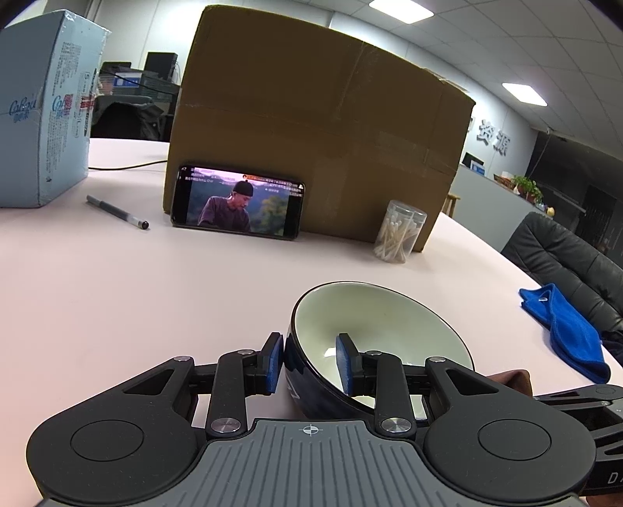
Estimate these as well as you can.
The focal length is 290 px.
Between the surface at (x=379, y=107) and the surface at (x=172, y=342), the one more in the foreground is the surface at (x=172, y=342).
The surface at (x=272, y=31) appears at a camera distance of 10.3 inches.
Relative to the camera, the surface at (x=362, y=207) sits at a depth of 16.3 inches.
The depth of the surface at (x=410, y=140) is 14.6 inches.
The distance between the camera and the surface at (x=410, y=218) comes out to 14.9 inches.
